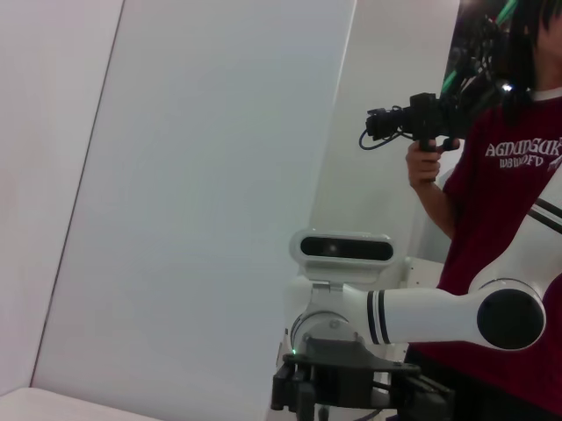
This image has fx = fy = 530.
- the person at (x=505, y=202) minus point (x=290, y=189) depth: 17 centimeters.
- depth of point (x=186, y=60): 92 centimeters.
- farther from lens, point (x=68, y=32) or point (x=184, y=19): Point (x=184, y=19).
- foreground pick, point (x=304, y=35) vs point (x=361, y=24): Point (x=304, y=35).
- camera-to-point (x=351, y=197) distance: 200 centimeters.
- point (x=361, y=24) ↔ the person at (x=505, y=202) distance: 116 centimeters.
